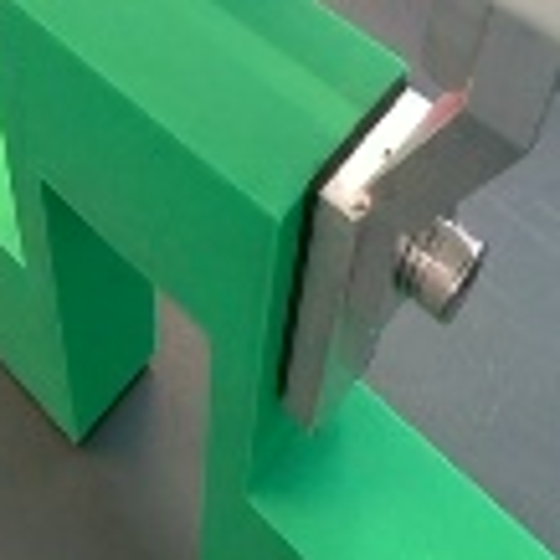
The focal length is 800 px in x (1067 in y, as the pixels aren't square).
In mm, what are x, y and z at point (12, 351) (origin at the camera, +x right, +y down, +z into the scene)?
(-68, 13, 198)

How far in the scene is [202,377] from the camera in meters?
0.217

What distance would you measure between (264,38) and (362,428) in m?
0.062

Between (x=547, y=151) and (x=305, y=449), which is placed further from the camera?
(x=547, y=151)

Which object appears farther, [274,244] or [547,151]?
[547,151]

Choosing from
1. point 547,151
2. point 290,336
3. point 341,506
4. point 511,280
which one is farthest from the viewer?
point 547,151

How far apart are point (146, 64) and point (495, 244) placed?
15.9cm

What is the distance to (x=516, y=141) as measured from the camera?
3.92 inches

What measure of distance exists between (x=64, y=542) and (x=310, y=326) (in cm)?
9.6

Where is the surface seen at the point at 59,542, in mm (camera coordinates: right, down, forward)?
(-54, 48, 188)

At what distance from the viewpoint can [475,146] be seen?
10.3cm

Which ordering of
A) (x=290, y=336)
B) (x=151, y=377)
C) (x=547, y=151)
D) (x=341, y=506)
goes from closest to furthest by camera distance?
(x=290, y=336), (x=341, y=506), (x=151, y=377), (x=547, y=151)

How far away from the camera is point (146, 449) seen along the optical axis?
204 mm

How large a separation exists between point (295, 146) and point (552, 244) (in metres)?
0.163

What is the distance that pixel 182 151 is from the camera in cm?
11.4

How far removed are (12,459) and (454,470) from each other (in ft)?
0.355

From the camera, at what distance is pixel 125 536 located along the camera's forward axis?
192 mm

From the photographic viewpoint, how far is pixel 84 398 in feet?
0.631

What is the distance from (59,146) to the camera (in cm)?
13.6

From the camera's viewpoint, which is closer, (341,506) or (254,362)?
(254,362)

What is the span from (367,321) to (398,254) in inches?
0.44

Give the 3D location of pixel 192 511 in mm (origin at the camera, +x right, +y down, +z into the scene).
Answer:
(-22, 43, 198)

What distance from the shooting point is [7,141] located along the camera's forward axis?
0.148 meters
